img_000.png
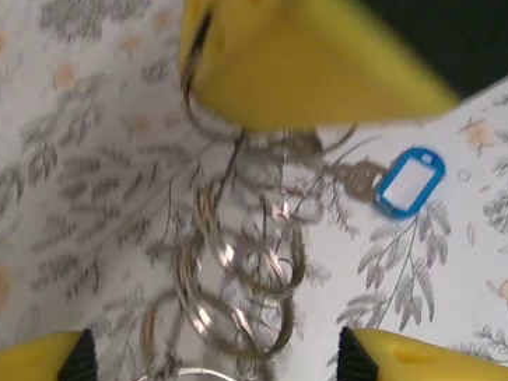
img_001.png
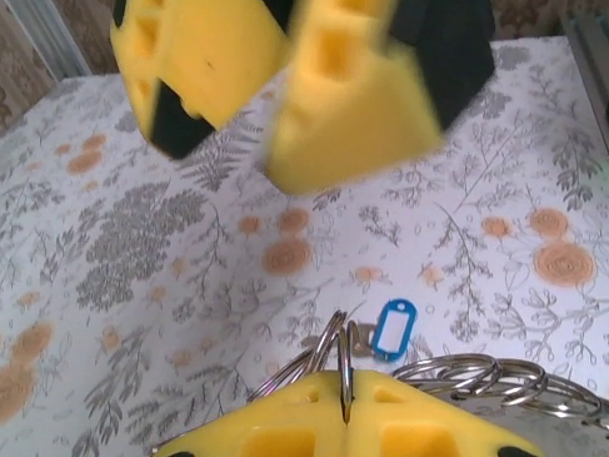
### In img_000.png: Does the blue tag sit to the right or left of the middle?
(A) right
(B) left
A

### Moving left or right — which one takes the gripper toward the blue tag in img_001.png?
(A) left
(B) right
B

